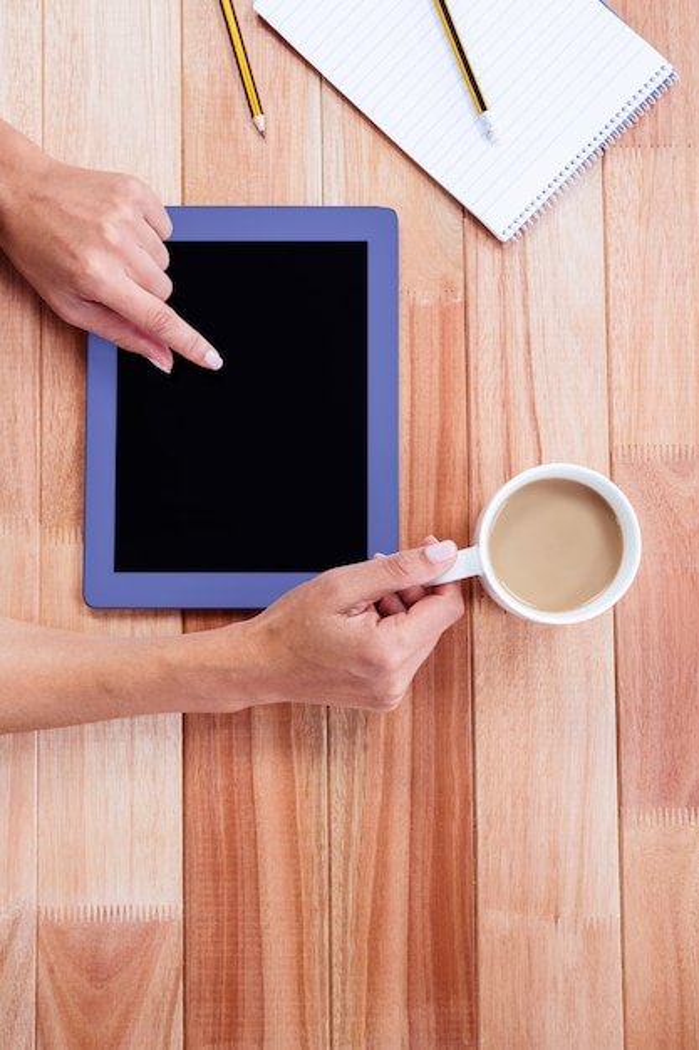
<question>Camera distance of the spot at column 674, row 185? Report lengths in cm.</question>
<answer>94 cm</answer>
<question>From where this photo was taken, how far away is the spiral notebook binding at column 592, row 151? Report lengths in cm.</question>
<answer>94 cm</answer>
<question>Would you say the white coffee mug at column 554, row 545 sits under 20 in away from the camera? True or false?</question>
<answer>false</answer>
